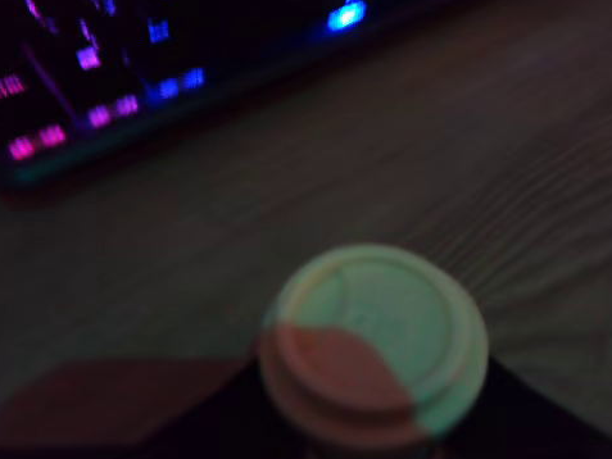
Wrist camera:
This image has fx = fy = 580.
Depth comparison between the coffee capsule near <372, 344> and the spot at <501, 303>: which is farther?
The spot at <501, 303>.
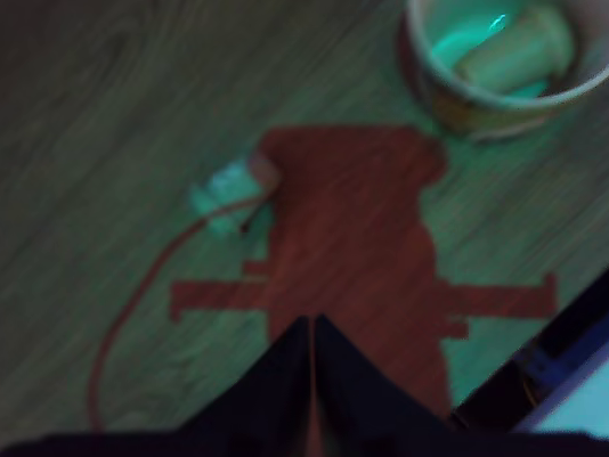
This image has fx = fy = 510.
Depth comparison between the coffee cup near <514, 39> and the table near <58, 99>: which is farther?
The table.
